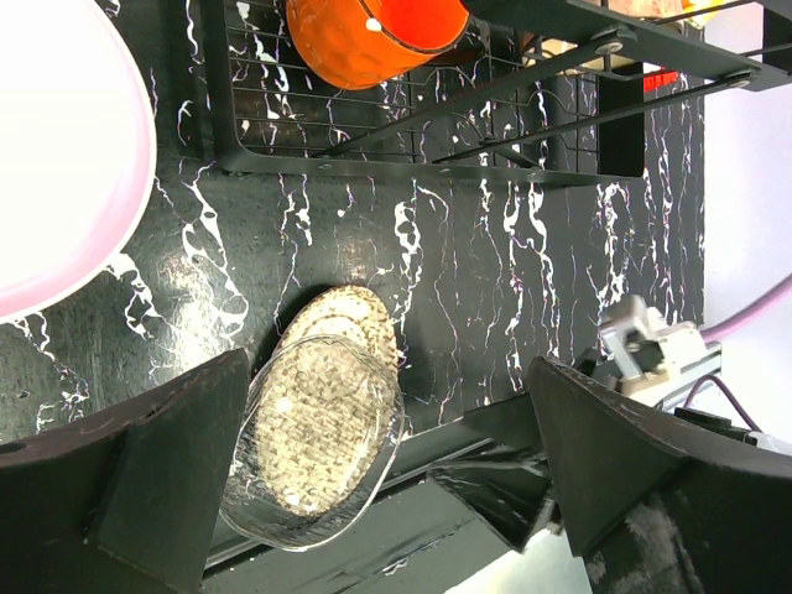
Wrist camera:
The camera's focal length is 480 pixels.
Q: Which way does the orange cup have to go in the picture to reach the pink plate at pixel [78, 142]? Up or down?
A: Down
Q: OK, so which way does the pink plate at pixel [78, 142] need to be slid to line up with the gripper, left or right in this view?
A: Right
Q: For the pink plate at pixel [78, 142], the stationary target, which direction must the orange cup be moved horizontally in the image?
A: Left
